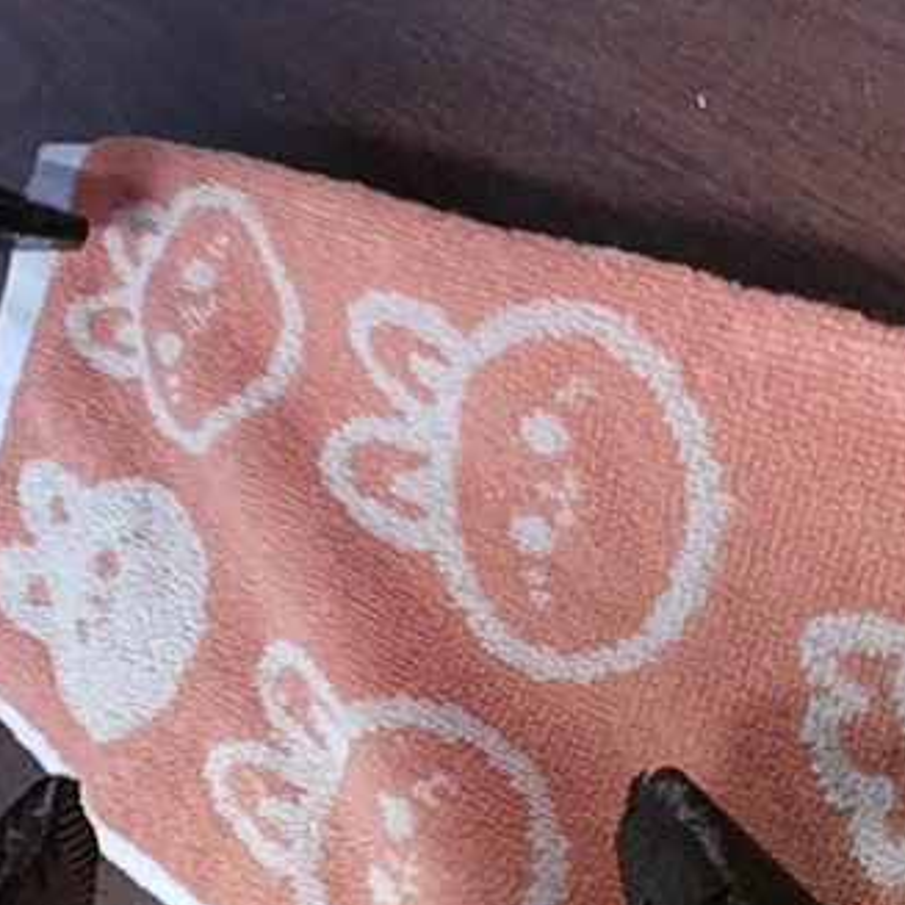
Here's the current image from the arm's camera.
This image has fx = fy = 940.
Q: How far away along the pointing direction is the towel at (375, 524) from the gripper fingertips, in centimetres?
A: Around 5.2cm
